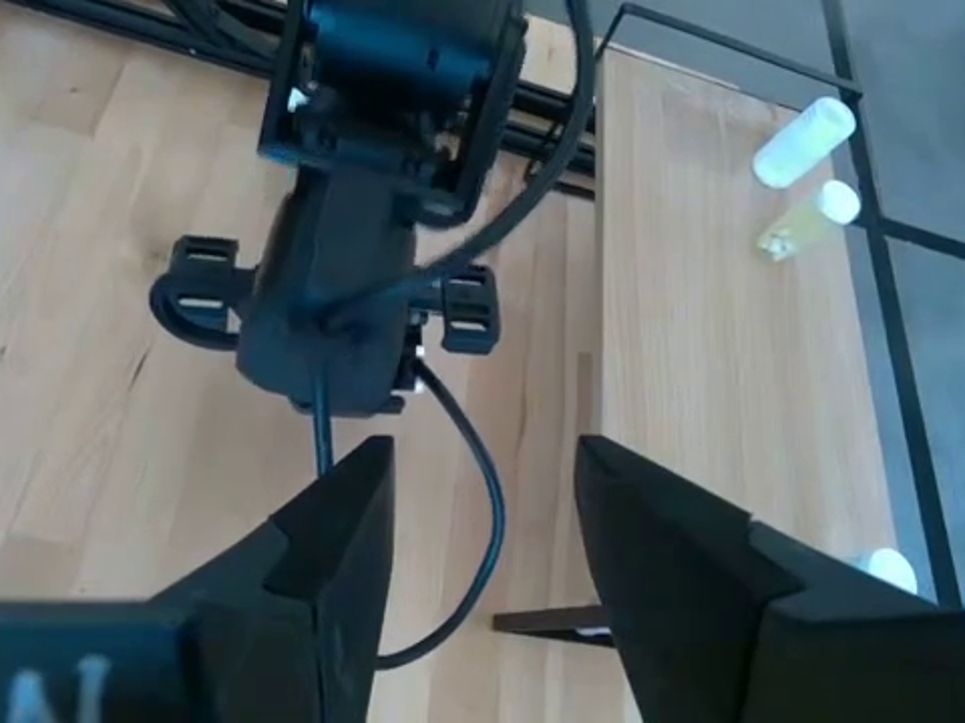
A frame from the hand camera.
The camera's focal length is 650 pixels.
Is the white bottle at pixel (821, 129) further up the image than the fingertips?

yes

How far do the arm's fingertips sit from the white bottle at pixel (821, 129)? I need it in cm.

about 44.9 centimeters

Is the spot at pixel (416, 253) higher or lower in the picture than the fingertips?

higher

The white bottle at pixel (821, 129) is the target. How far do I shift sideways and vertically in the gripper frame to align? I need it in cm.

26.1 centimeters to the right, then 4.6 centimeters up

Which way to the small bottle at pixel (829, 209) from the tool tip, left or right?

right

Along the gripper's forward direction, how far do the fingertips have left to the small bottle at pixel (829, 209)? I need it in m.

about 0.308 meters

